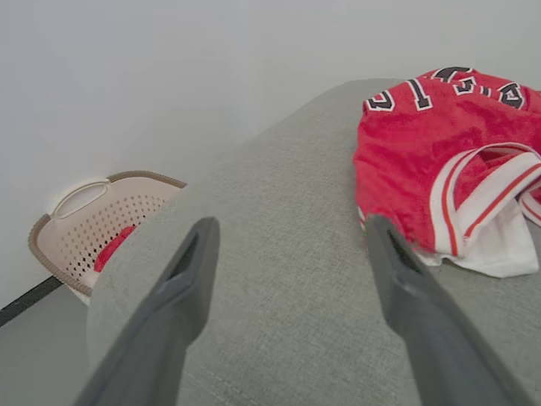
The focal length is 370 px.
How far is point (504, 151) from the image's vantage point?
10.27 inches

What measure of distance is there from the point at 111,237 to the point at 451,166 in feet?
2.257

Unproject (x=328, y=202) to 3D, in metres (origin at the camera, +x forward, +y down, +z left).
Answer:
(0.294, 0.000, -0.047)

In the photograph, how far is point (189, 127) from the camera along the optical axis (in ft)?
2.750

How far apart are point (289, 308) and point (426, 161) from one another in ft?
0.478

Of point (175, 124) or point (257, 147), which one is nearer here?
point (257, 147)

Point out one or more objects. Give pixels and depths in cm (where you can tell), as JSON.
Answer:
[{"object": "red cloth", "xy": [111, 249]}, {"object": "basket", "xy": [80, 234], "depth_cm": 72.7}]

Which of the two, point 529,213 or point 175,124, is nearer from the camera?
point 529,213

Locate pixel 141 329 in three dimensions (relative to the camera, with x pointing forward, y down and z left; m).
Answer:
(0.070, 0.023, 0.023)

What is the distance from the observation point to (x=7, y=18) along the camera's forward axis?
50.5 cm

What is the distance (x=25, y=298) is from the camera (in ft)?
2.370

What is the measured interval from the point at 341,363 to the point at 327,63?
63.2 centimetres

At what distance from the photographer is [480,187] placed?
0.778 feet

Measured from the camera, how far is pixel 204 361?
227mm

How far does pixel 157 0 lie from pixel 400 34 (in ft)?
1.444

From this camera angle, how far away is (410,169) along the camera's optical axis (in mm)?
270

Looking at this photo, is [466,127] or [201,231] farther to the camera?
[466,127]

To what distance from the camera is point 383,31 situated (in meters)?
0.623
